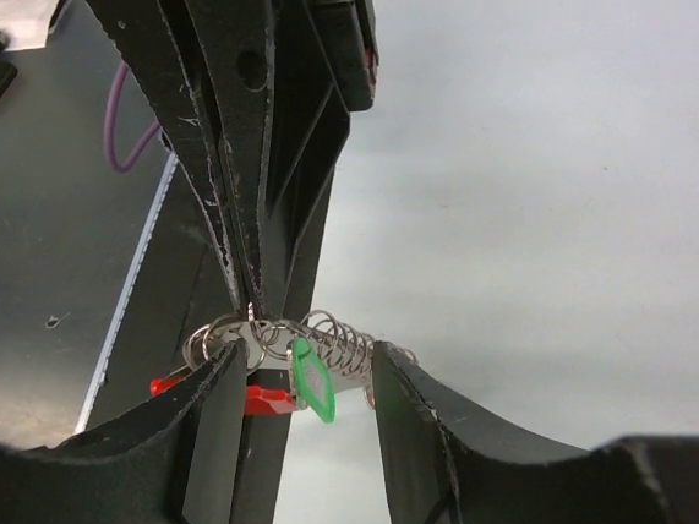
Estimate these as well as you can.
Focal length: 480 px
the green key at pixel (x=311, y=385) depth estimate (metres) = 0.18
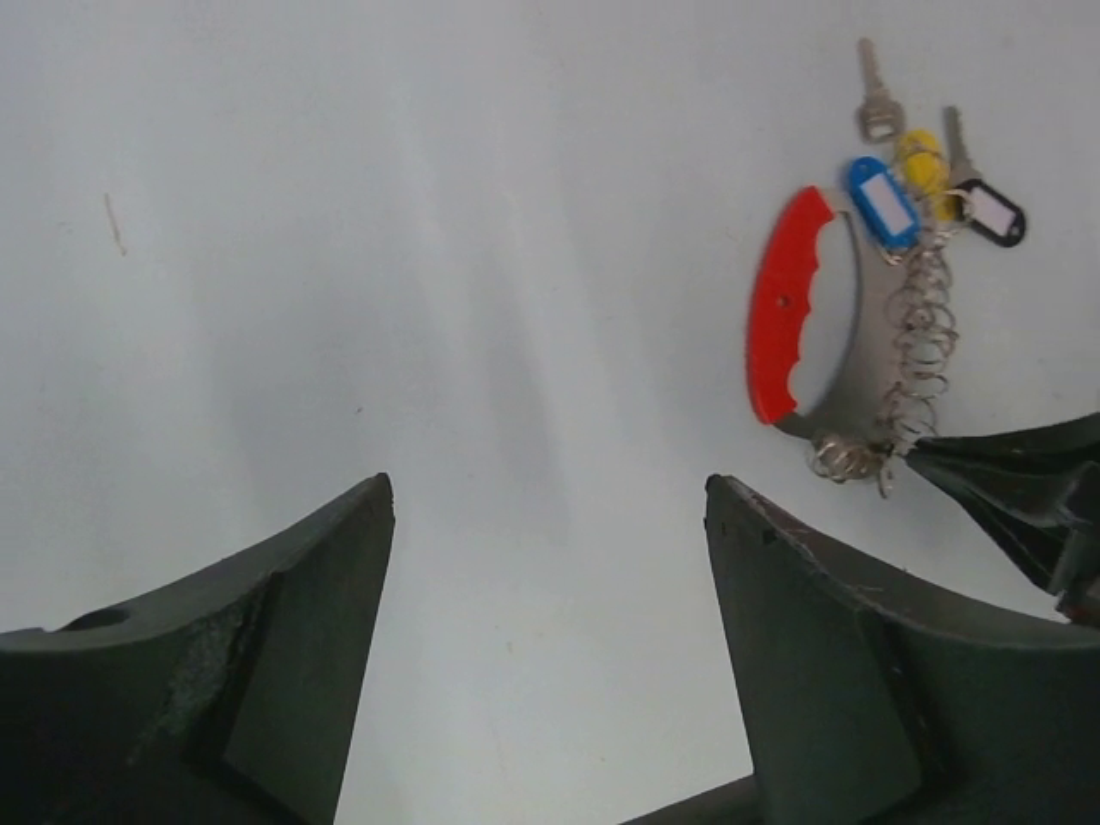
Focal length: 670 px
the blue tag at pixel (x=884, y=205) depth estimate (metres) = 0.33
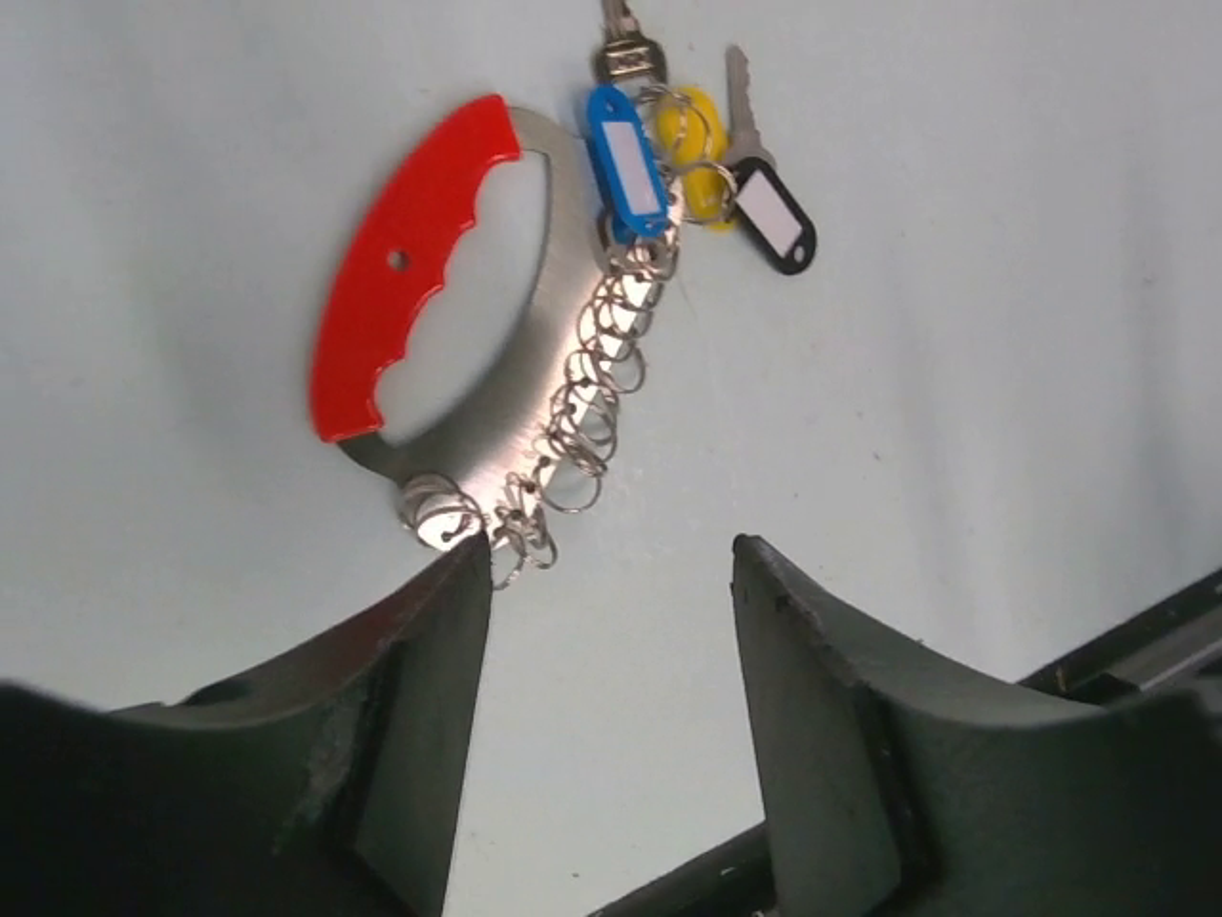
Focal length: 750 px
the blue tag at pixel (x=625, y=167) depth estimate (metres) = 0.24
